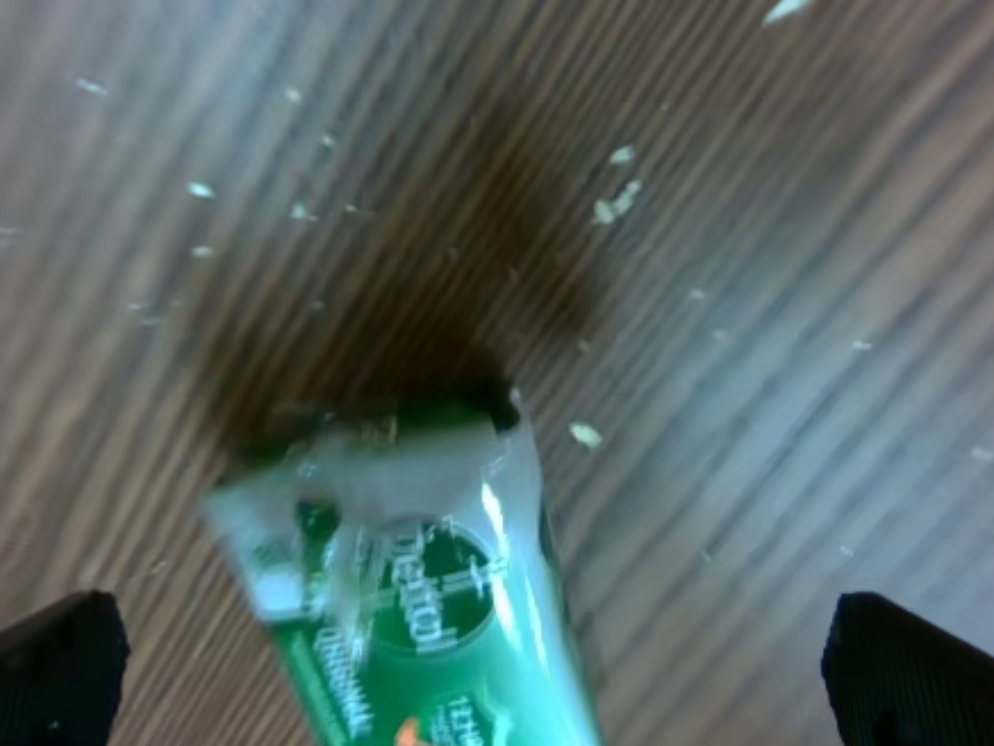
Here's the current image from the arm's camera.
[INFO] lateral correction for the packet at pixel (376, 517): Left
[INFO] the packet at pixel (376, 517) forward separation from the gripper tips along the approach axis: 3 centimetres
